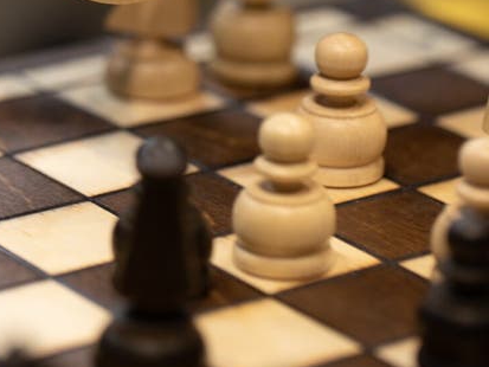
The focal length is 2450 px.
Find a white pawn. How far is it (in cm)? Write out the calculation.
Location: (284, 206)
Opposite edges: (282, 278), (285, 114)
Apparent size = √((285 − 282)² + (278 − 114)²) = 164 px
Physical size ≈ 3.5 cm
Depth = focal length × physical size ÷ apparent size = 2450 × 3.5 ÷ 164 = 52.3 cm
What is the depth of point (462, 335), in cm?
47.4
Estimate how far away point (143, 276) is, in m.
0.484
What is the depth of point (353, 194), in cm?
56.7
